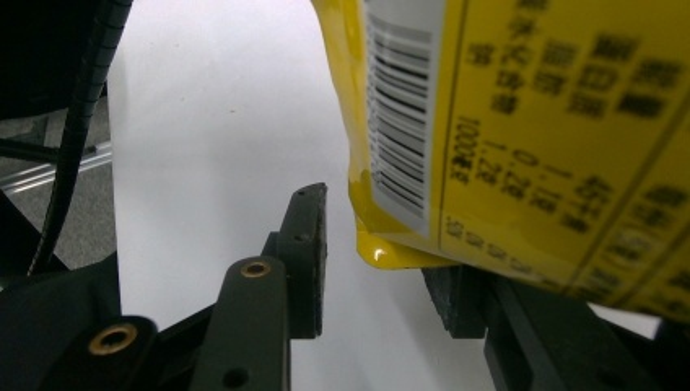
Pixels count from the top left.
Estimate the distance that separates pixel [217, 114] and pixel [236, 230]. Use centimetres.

Looks like 8.7 cm.

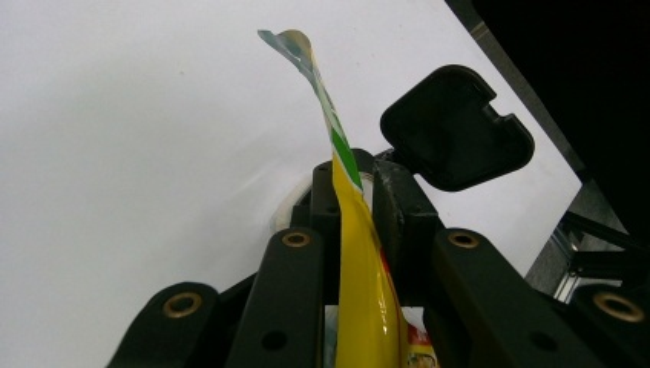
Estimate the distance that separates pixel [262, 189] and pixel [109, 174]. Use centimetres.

Looks like 11.2 cm.

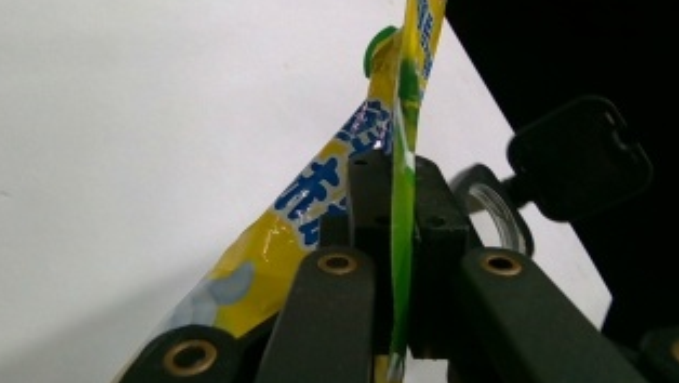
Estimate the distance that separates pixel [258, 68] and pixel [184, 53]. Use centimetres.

Looks like 5.5 cm.

